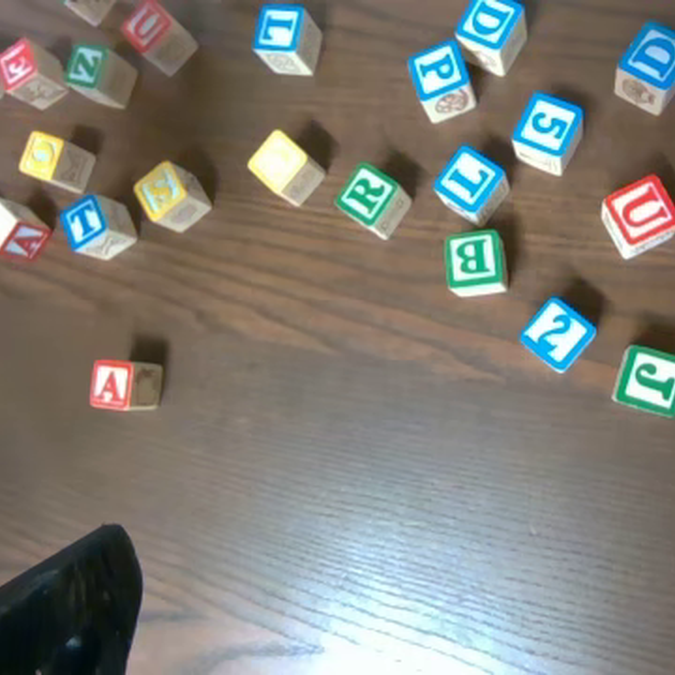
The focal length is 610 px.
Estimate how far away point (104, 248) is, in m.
0.412
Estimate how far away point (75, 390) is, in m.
0.425
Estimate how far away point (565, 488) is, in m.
0.340
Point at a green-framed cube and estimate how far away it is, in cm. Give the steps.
Position in the image: (653, 372)
Edges: (644, 409), (660, 351)
Size in the image = sqrt((660 - 644)^2 + (409 - 351)^2) = 60 px
True size ≈ 3.0 cm
Depth = focal length * true size / size in the image = 610 * 3.0 / 60 = 30.5 cm
